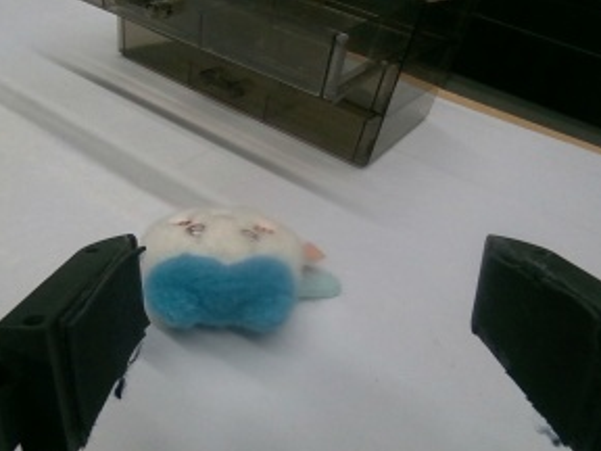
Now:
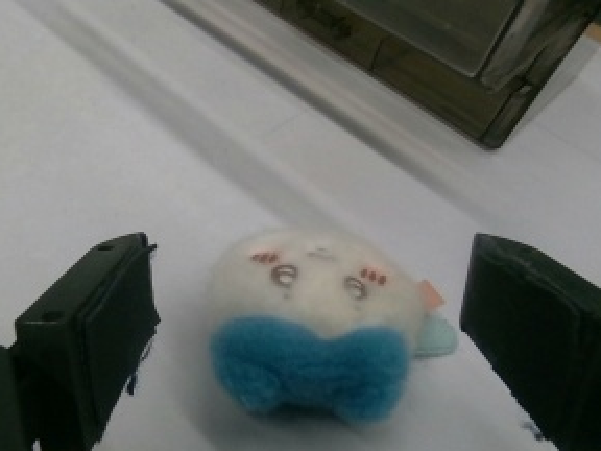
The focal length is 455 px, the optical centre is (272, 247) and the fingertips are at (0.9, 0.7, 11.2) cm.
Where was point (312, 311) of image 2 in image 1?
[217, 247]
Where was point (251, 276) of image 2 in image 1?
[172, 232]
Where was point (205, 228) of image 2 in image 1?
[136, 228]
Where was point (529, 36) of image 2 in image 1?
[358, 74]
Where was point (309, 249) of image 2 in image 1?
[214, 214]
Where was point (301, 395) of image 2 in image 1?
[215, 308]
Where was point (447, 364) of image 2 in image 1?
[334, 304]
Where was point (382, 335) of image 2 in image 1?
[270, 260]
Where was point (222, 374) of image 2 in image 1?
[154, 301]
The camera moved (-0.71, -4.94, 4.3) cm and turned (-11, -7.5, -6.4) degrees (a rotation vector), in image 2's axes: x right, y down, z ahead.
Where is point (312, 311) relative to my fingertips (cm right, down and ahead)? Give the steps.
In image 1: (217, 247)
Lens distortion: small
Without the rotation = (217, 247) rotated by (11, 7.5, 6.4) degrees = (282, 156)
Parallax in y = 156 - 311 = -155 px
Pixels from centre = 156 - 247 = -91 px
Depth = (focal length · move down - pixels from centre · move ahead) / parallax = (455 · (-4.94) - (-91) · 4.3) / (-155) = (-2247.7 - (-391.3)) / (-155) = -1856.4 / (-155) = 12.0 cm
Right of the camera = (x - centre x) · depth / focal length = (312 - 272) · 12.0 / 455 = 1.1 cm
Down from the camera = (y - centre y) · depth / focal length = (311 - 247) · 12.0 / 455 = 1.7 cm
From the fingertips = (right, down, depth) - fingertips = (1.1, 1.7, 12.0) - (0.9, 0.7, 11.2) = (0.2, 1.0, 0.8) cm
Would the fingertips close on that exact spot? maybe
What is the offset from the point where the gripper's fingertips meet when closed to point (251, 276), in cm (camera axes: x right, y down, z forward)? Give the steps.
In image 1: (172, 232)
Lens distortion: small
Without the rotation = (172, 232) rotated by (11, 7.5, 6.4) degrees = (238, 136)
Parallax in y = 136 - 276 = -140 px
Pixels from centre = 136 - 247 = -111 px
Depth = (focal length · move down - pixels from centre · move ahead) / parallax = (455 · (-4.94) - (-111) · 4.3) / (-140) = (-2247.7 - (-477.3)) / (-140) = -1770.4 / (-140) = 12.6 cm
Right of the camera = (x - centre x) · depth / focal length = (251 - 272) · 12.6 / 455 = -0.6 cm
Down from the camera = (y - centre y) · depth / focal length = (276 - 247) · 12.6 / 455 = 0.8 cm
From the fingertips = (right, down, depth) - fingertips = (-0.6, 0.8, 12.6) - (0.9, 0.7, 11.2) = (-1.5, 0.1, 1.4) cm
Would the fingertips close on that exact spot? maybe
